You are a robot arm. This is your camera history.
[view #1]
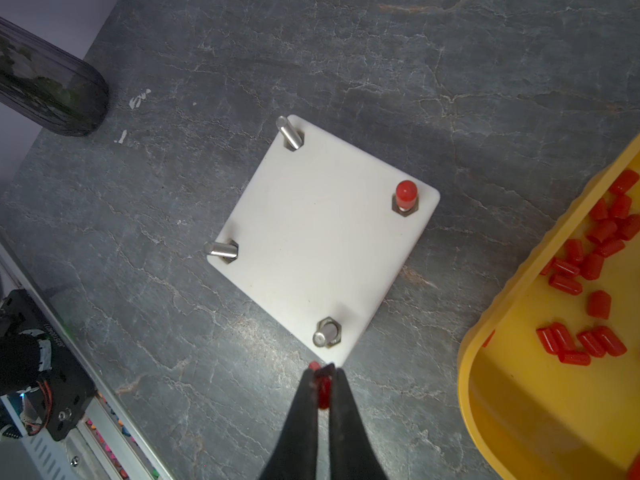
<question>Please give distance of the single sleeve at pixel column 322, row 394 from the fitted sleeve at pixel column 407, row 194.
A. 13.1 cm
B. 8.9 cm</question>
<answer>B</answer>
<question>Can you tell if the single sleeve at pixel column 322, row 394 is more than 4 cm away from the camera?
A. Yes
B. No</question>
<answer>A</answer>
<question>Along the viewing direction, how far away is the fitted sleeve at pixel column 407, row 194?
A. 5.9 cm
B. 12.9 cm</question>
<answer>B</answer>
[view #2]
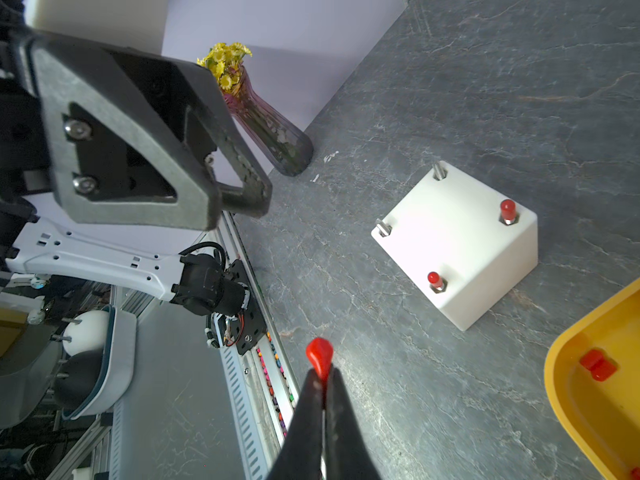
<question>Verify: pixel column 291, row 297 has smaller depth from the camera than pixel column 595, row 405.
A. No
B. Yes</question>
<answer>A</answer>
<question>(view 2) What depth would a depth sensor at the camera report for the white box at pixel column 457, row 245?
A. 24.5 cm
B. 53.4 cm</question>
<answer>A</answer>
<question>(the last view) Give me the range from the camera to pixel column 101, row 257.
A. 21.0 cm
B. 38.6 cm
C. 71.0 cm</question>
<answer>B</answer>
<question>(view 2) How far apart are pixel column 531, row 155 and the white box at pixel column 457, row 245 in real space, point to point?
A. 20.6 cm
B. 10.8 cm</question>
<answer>A</answer>
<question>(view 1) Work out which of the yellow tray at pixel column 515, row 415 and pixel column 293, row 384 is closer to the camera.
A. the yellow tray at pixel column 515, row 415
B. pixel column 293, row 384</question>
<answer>A</answer>
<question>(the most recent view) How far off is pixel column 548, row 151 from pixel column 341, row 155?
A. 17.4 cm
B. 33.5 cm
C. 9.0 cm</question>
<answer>B</answer>
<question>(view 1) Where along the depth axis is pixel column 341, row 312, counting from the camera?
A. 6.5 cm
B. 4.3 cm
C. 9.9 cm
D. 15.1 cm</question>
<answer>D</answer>
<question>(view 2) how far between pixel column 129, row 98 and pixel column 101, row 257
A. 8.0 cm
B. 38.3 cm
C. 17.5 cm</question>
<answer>B</answer>
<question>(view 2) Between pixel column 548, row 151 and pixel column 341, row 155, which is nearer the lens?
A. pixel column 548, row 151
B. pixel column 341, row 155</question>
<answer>A</answer>
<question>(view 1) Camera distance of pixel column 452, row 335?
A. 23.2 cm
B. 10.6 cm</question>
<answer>A</answer>
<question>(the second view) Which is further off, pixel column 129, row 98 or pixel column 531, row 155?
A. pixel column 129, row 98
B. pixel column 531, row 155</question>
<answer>B</answer>
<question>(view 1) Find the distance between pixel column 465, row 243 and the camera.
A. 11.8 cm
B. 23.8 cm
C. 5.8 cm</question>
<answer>B</answer>
